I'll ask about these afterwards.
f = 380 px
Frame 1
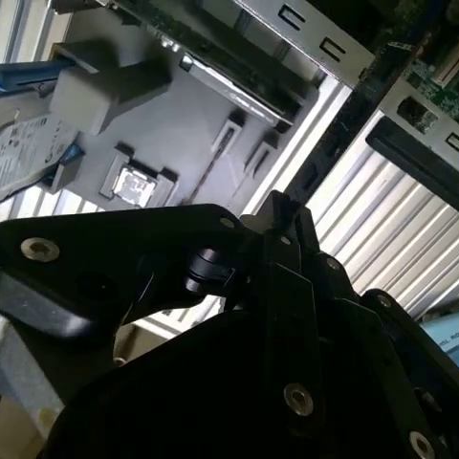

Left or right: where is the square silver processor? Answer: left
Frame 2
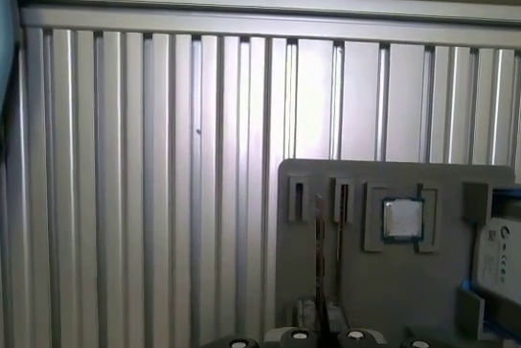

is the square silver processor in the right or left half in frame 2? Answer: right
